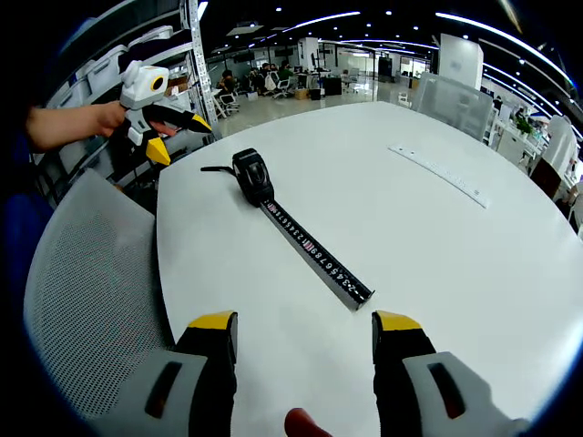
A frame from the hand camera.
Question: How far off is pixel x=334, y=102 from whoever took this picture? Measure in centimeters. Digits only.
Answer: 365.3

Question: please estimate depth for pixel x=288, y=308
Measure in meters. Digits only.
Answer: 0.207

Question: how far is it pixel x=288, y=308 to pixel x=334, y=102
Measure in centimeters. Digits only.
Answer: 452.1

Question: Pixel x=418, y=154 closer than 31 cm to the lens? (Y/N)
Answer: N

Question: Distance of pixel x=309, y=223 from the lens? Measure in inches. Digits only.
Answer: 11.5

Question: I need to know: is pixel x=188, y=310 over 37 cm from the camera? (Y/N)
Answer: N

